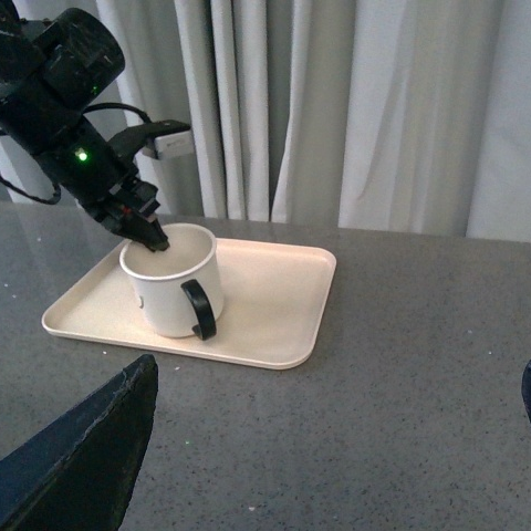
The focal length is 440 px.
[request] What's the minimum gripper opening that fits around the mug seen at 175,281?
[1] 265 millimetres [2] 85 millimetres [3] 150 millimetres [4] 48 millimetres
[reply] [2]
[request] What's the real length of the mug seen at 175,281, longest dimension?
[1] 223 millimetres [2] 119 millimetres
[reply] [2]
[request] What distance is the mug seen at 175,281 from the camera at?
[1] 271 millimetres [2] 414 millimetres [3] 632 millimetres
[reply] [2]
